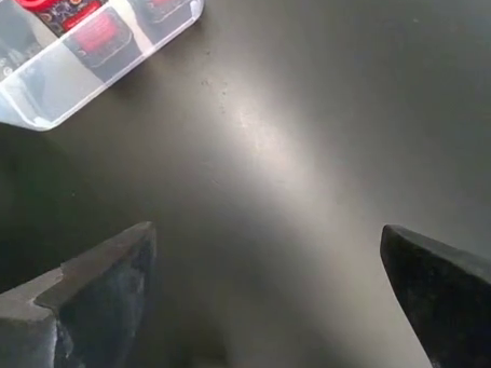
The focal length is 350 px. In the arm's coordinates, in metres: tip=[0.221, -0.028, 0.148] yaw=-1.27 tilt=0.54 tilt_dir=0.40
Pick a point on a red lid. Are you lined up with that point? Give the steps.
Red lid: at (37, 1)
Where the gripper would land: (263, 238)
Gap right in the picture ≈ -0.126 m
Gap up in the picture ≈ 0.129 m
Picture right, in the arm's axes = (cos(yaw), sin(yaw)) = (cos(-1.27), sin(-1.27)) = (0.296, -0.955)
Picture up, in the arm's axes = (-sin(yaw), cos(yaw)) = (0.955, 0.296)
Move = gap right × picture right + gap up × picture up = -0.126 × (0.296, -0.955) + 0.129 × (0.955, 0.296) = (0.086, 0.159) m
Goal = tip + move = (0.221, -0.028) + (0.086, 0.159) = (0.307, 0.131) m
Distance to move = √(0.086² + 0.159²) = 0.181 m
Lined up (within 0.02 m)? 0.181 ≥ 0.02, so no
